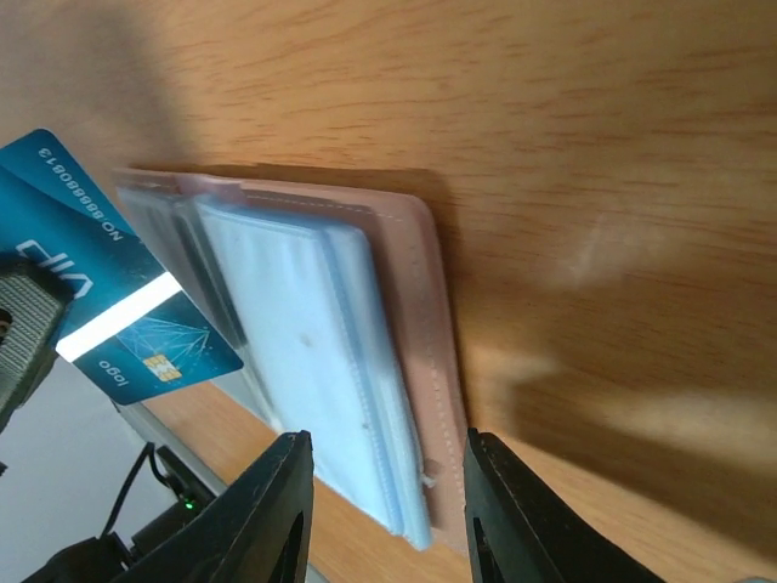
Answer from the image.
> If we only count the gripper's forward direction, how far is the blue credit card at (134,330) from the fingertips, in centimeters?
Estimated 5.3 centimeters.
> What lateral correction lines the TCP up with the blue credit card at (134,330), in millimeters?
Roughly 77 millimeters left.
